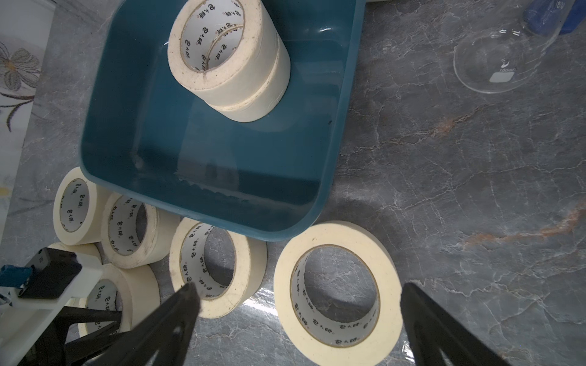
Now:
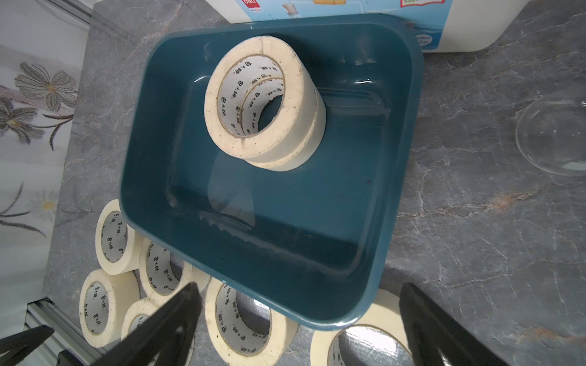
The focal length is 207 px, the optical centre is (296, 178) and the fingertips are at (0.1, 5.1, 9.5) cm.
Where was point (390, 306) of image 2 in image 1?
[348, 225]
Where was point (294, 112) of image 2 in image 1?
[253, 41]
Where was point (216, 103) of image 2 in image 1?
[180, 44]
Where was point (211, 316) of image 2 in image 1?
[175, 267]
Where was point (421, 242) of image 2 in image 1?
[377, 172]
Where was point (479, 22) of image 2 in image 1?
out of view
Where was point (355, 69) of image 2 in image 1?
[315, 17]
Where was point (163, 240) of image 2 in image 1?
[130, 189]
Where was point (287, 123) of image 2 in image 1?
[247, 52]
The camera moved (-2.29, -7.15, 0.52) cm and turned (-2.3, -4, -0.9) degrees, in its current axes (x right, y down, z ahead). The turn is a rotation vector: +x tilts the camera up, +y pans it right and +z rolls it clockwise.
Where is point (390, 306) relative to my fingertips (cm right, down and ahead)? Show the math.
In image 1: (348, 225)
Lens distortion: small
With the camera's turn undone = (348, 225) rotated by (2.3, 4, 0.9) degrees = (362, 218)
Shift in y = 218 - 306 = -88 px
Pixels from centre = 218 - 178 = 40 px
Depth = (focal length * move down - pixels from centre * move ahead) / shift = (207 * (-7.15) - 40 * 0.52) / (-88) = (-1480.05 - 20.8) / (-88) = -1500.85 / (-88) = 17.1 cm
Right of the camera ≈ 7.7 cm
Down from the camera ≈ 10.0 cm
Offset = (right, down, depth) - fingertips = (7.7, 10.0, 17.1) - (0.1, 5.1, 9.5) = (7.6, 4.9, 7.6) cm
Between the fingers? no
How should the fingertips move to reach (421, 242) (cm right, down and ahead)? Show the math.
In image 1: (377, 172)
Lens distortion: small
With the camera's turn undone = (377, 172) rotated by (2.3, 4, 0.9) degrees = (394, 165)
Shift in y = 165 - 242 = -77 px
Pixels from centre = 165 - 178 = -13 px
Depth = (focal length * move down - pixels from centre * move ahead) / shift = (207 * (-7.15) - (-13) * 0.52) / (-77) = (-1480.05 - (-6.76)) / (-77) = -1473.29 / (-77) = 19.1 cm
Right of the camera ≈ 11.5 cm
Down from the camera ≈ 5.6 cm
Offset = (right, down, depth) - fingertips = (11.5, 5.6, 19.1) - (0.1, 5.1, 9.5) = (11.4, 0.5, 9.6) cm
Between the fingers? no
